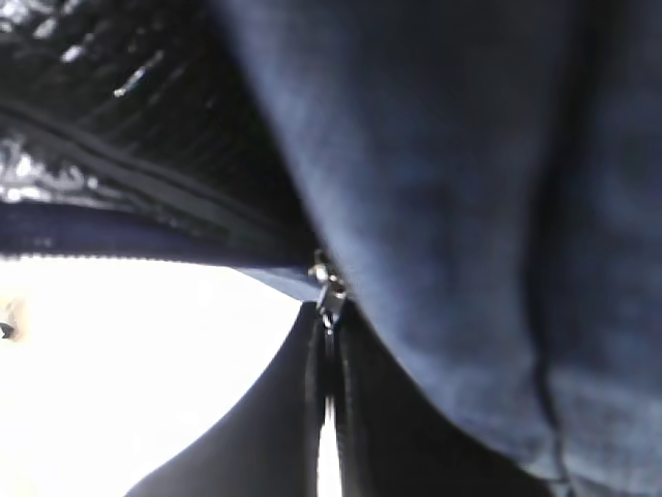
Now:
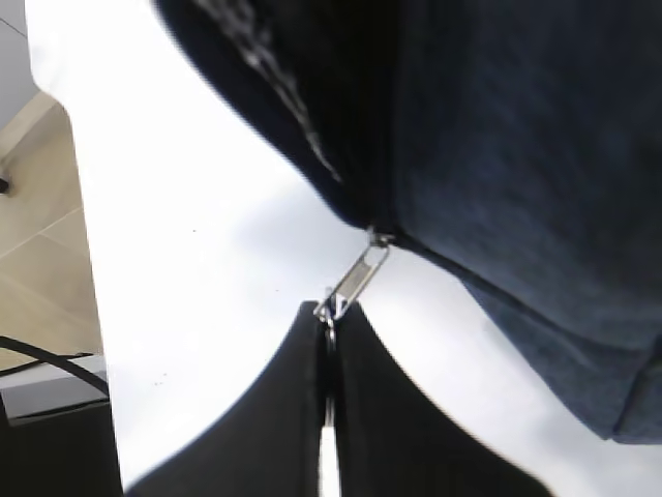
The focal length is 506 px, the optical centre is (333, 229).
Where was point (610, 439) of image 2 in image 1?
out of view
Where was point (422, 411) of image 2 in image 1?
on the gripper
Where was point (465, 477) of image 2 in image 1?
on the gripper
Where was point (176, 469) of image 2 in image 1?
on the gripper
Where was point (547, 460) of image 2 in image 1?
out of view
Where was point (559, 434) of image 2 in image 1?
out of view
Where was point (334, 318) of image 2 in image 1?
on the gripper
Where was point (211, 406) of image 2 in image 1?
out of view
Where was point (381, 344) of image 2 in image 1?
on the gripper
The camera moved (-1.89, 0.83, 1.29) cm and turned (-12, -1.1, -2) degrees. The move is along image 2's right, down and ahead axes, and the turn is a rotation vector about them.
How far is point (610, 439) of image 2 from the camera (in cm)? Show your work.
In image 1: out of view, so can't triangulate
Depth ≈ 14.5 cm
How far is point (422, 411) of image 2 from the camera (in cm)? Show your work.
In image 1: it moves with the camera, so can't triangulate
Depth ≈ 7.5 cm
